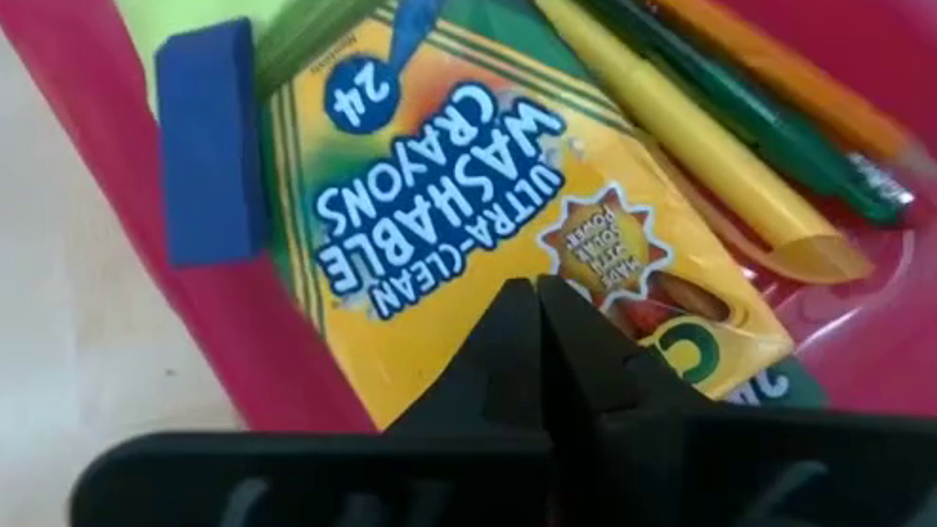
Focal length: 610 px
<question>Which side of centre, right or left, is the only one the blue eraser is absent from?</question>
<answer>Right.</answer>
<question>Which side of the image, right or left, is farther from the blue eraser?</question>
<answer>Right.</answer>
